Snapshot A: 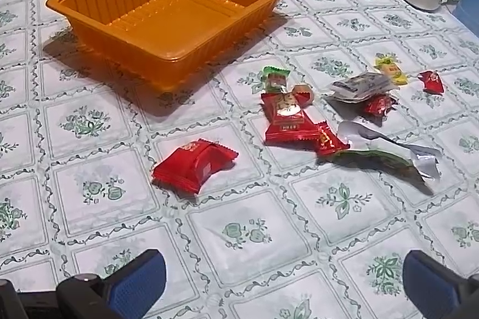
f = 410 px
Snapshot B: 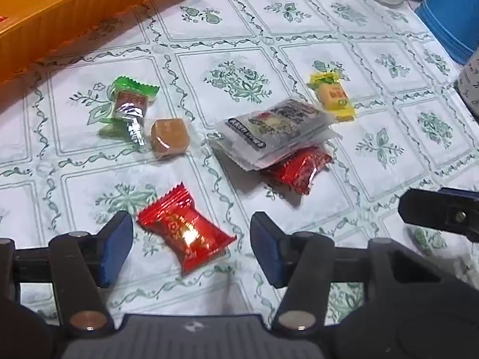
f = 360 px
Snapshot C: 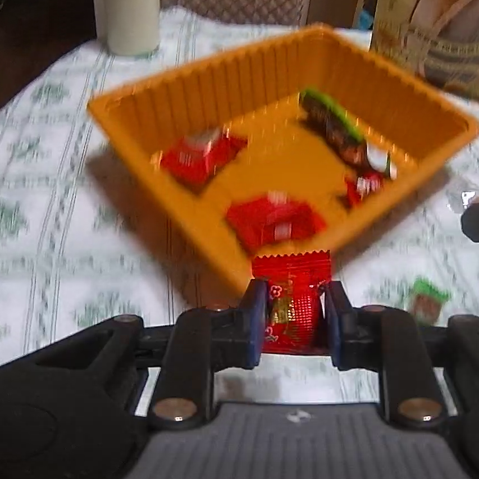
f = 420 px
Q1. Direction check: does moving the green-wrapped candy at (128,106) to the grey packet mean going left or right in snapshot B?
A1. Right.

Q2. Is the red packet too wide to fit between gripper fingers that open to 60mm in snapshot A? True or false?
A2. False.

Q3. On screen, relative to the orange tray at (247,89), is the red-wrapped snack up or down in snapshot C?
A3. Down.

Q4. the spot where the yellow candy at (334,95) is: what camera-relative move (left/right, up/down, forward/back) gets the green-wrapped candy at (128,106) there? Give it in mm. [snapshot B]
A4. Right 161mm, up 14mm, forward 51mm.

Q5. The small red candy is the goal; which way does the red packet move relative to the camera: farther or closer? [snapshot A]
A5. Farther.

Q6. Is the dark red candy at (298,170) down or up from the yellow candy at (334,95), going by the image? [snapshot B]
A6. Down.

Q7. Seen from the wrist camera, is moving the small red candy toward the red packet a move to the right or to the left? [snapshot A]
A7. Left.

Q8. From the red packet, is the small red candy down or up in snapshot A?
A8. Up.

